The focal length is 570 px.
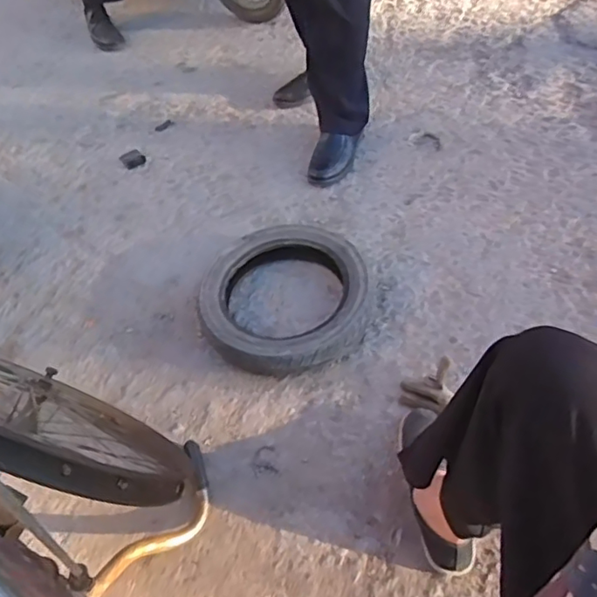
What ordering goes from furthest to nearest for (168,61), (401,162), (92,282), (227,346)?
1. (168,61)
2. (401,162)
3. (92,282)
4. (227,346)

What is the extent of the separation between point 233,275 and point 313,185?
14.75 inches

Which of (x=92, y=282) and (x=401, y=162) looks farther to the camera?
(x=401, y=162)

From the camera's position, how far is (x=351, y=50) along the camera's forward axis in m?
1.39

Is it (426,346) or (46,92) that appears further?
(46,92)

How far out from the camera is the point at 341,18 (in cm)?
134.6

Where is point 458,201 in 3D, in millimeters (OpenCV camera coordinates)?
(385, -234, 1381)

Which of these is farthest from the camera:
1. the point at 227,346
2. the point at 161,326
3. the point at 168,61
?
the point at 168,61

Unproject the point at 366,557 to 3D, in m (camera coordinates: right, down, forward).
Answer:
(0.106, 0.408, 0.897)

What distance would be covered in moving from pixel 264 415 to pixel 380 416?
215mm

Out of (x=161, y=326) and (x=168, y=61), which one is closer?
(x=161, y=326)

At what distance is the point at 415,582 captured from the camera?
2.843ft

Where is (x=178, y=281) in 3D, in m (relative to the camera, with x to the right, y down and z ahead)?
(-0.286, -0.040, 1.345)

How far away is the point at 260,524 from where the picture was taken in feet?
3.10

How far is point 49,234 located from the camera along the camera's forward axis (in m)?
1.49

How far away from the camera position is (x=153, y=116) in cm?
179.7

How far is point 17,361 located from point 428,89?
135.2 cm

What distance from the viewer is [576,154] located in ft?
4.84

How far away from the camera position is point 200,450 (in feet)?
3.34

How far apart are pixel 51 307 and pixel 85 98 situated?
92.8 cm

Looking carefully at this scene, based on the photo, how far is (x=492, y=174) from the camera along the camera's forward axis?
4.737 feet

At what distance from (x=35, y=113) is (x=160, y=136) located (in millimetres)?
545

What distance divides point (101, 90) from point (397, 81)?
984 millimetres
